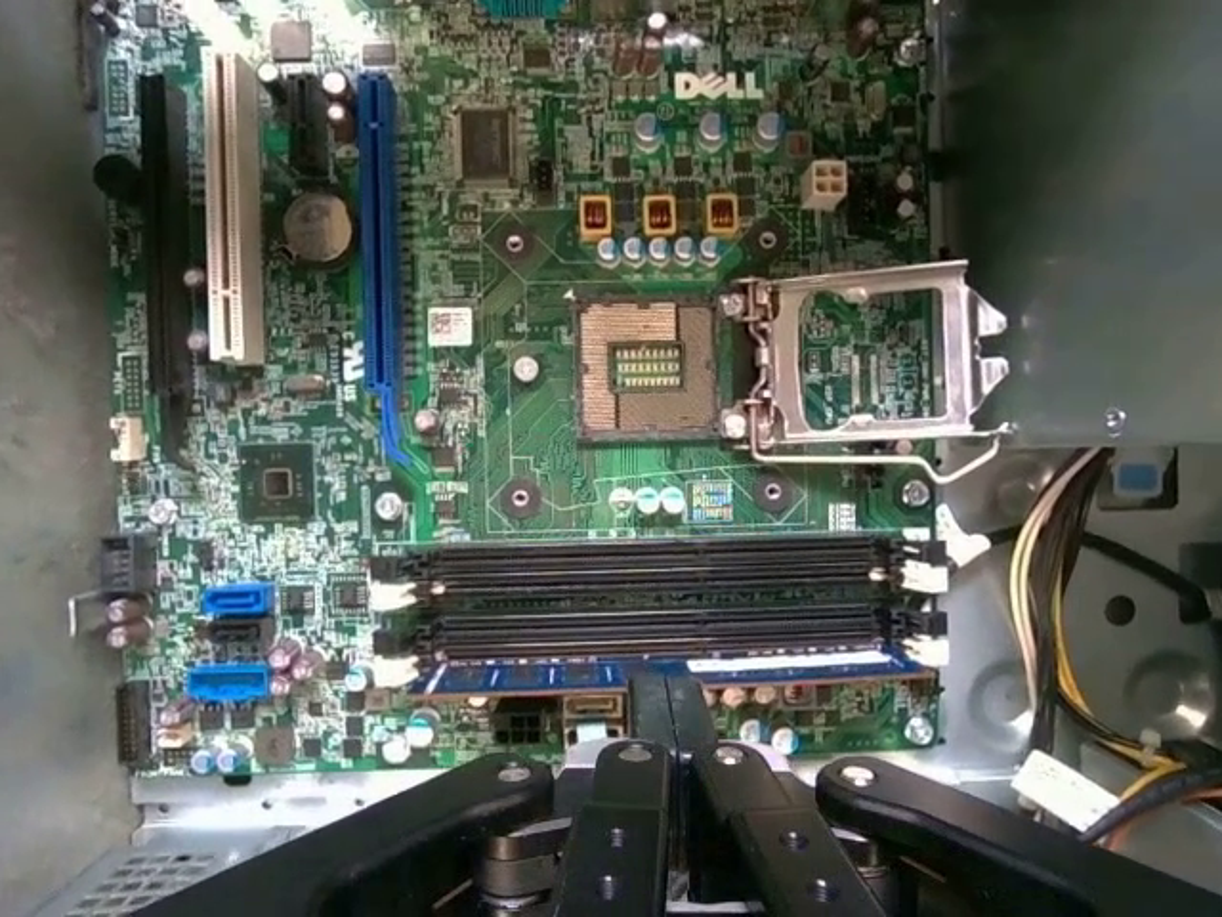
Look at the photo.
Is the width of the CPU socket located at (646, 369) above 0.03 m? yes
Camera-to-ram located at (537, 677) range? about 0.202 m
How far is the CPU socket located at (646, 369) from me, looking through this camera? about 0.222 m
